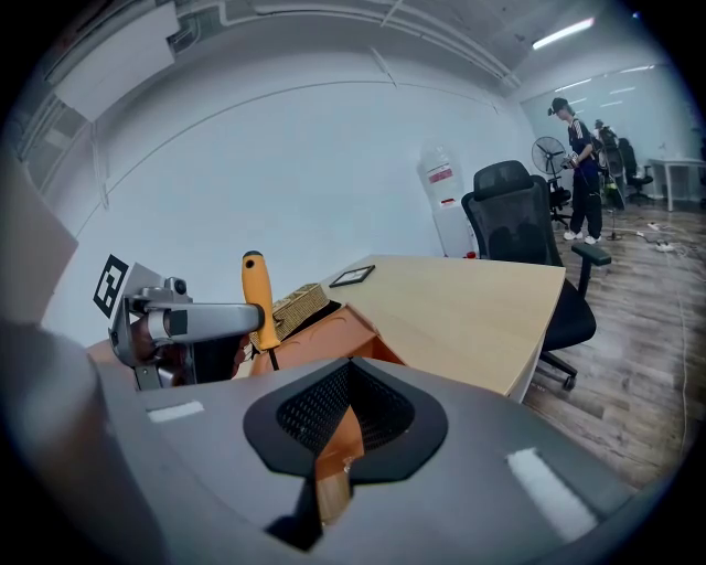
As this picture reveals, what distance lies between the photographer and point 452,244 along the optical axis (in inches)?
49.40

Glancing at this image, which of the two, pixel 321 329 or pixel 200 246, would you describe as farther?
pixel 200 246

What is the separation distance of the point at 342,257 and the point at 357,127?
0.986m

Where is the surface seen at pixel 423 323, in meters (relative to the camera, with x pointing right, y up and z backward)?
(0.142, -0.095, -0.322)

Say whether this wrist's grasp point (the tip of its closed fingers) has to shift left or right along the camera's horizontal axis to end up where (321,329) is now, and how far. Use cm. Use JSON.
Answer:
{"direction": "left", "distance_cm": 6.1}

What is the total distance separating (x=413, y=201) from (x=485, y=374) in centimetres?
130.9

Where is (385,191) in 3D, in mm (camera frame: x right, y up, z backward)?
(230, 629, -1123)

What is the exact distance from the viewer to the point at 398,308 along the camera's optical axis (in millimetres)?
414

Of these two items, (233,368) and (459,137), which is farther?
(459,137)

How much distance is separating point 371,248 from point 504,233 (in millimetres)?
829

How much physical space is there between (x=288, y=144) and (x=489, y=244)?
136.3 cm

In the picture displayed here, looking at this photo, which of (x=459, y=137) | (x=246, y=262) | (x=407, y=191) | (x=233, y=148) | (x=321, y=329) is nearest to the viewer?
(x=246, y=262)

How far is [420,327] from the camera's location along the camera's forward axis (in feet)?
1.038

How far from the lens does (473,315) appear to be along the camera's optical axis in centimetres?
27.2

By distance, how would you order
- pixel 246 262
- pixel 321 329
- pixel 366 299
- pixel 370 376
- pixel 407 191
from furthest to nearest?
pixel 407 191, pixel 366 299, pixel 321 329, pixel 246 262, pixel 370 376

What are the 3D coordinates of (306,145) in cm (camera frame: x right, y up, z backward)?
(-30.9, 86.0, -89.0)

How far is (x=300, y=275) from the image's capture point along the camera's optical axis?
100.0 centimetres

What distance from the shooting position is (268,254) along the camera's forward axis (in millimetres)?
917

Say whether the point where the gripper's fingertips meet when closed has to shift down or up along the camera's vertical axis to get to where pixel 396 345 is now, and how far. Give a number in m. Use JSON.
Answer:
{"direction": "down", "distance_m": 0.078}

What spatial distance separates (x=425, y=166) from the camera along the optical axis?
1.117 meters

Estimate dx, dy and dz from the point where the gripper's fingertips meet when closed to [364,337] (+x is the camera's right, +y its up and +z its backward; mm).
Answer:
(24, -42, -152)

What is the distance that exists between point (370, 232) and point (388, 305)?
0.778m

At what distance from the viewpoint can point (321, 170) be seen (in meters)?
0.951

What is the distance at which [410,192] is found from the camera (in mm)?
1196

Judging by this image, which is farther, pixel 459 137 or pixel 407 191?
pixel 459 137

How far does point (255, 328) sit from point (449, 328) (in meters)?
0.304

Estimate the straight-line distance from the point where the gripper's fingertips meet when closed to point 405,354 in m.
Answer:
0.210
